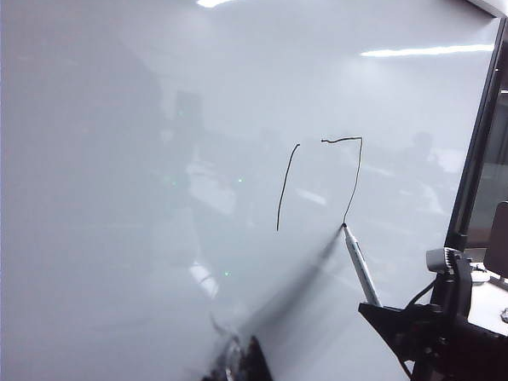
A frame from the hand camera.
sideways move needed to align with the whiteboard located at (101, 162), in mm?

left by 141 millimetres

Tool tip moves 500 millimetres along its heading. Still short of the whiteboard located at (101, 162) afterwards? Yes or no?

no

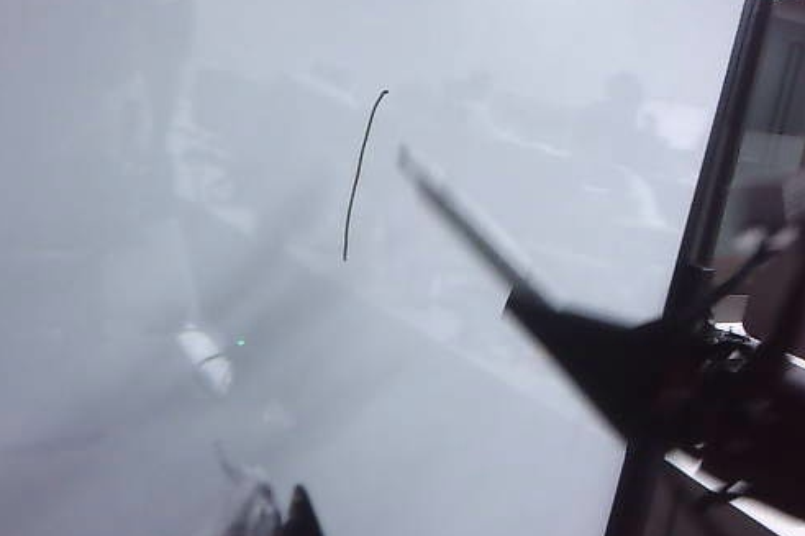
sideways move needed to align with the thin black stroke located at (363, 176), in mm?

right by 14 millimetres

Tool tip moves 800 millimetres along its heading. Still short of the thin black stroke located at (363, 176) afterwards? Yes or no?

no

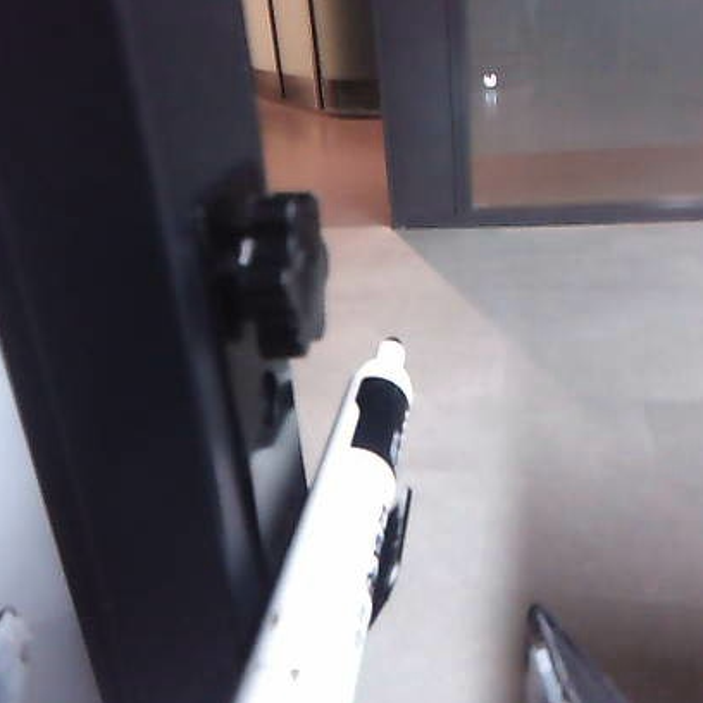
sideways move needed to align with the black clamp knob located at (273, 271), in mm?

left by 3 millimetres

Tool tip moves 50 millimetres along its heading. Still short of the black clamp knob located at (273, 271) afterwards? Yes or no?

no

